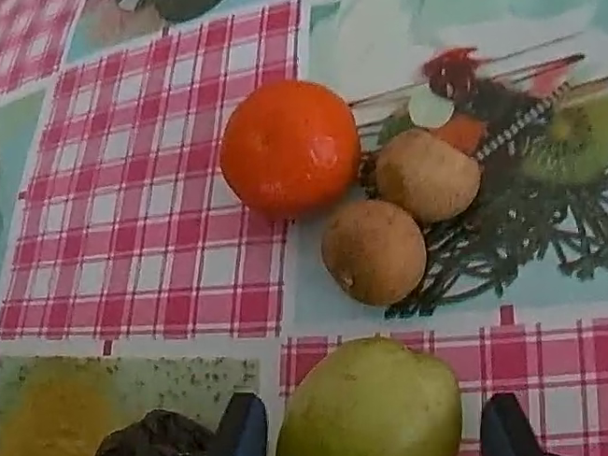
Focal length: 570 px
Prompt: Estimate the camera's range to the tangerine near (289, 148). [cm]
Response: 14.3 cm

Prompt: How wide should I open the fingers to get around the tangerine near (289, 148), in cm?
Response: 3.8 cm

